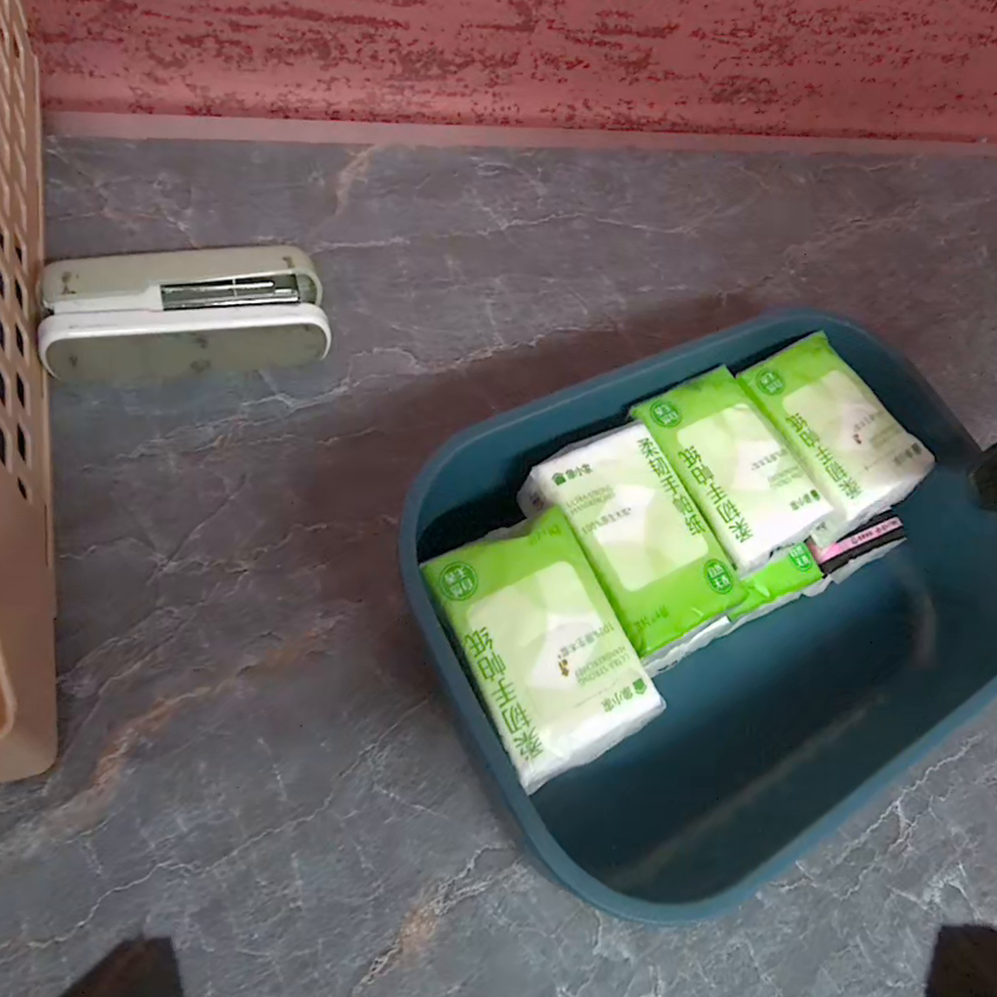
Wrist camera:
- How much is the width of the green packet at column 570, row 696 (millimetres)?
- 50 mm
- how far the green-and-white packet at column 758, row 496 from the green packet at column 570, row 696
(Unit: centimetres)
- 10.9 cm
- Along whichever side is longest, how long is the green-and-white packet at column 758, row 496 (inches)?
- 2.9 in
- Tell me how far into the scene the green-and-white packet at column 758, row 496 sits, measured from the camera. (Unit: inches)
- 11.8 in
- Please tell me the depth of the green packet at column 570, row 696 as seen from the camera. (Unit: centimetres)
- 24.3 cm
